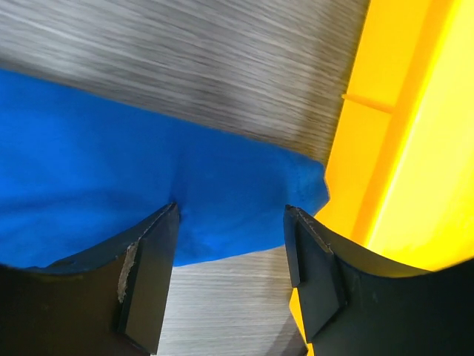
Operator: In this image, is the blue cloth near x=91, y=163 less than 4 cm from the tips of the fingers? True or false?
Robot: False
